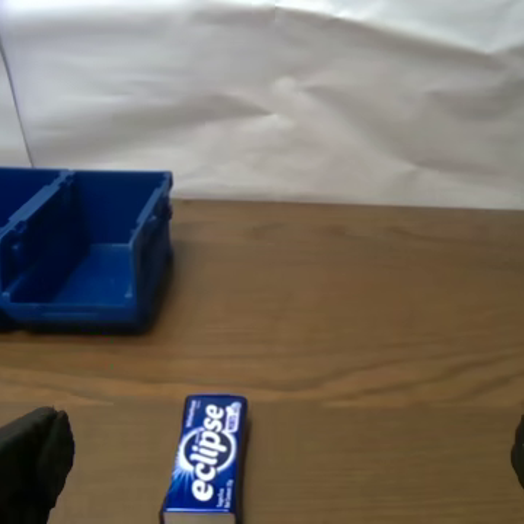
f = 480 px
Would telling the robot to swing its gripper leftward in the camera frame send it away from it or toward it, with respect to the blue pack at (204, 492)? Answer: toward it
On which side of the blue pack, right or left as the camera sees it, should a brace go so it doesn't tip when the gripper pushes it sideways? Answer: left
